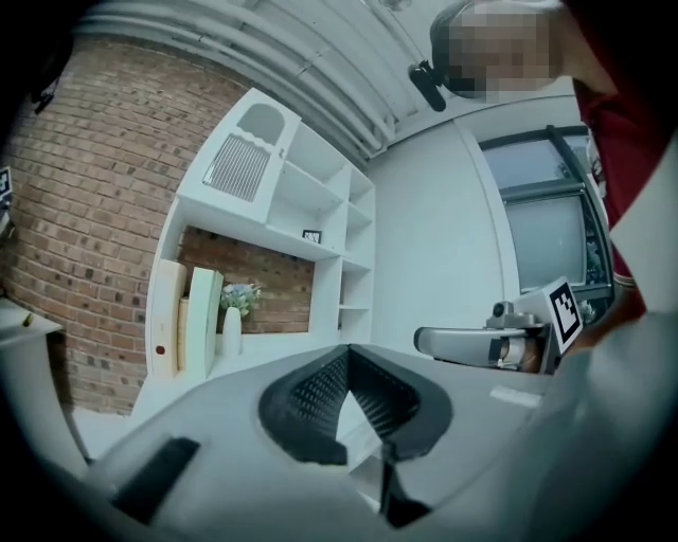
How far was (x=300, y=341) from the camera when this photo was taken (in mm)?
822

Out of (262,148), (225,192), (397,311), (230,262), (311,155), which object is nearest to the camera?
(225,192)

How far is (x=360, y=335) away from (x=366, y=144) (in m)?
1.700

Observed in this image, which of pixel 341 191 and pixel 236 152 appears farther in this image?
pixel 341 191

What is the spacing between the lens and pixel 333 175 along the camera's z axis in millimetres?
1007

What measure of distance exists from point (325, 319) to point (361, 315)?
269mm

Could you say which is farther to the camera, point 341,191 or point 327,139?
point 327,139

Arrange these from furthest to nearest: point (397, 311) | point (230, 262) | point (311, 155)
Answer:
point (397, 311), point (311, 155), point (230, 262)

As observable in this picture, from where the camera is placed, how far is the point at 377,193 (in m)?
1.501

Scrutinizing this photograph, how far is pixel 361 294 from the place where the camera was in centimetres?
99.1

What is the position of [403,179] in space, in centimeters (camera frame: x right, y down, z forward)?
(56.3, -84.4, 132.8)

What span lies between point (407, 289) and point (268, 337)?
0.947 meters

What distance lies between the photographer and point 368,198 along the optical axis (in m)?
1.132

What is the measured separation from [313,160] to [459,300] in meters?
1.292

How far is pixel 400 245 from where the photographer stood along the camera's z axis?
122.6 centimetres

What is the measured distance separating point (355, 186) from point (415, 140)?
98.4cm

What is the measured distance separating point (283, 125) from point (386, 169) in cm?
123.2

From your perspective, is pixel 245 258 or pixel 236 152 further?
pixel 245 258

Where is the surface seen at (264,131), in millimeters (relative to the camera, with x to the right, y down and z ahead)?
(-335, -591, 517)

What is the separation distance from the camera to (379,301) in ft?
4.085

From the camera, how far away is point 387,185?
4.711ft

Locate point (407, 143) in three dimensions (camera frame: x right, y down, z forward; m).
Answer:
(0.683, -1.339, 1.367)

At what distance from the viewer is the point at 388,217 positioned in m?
1.356
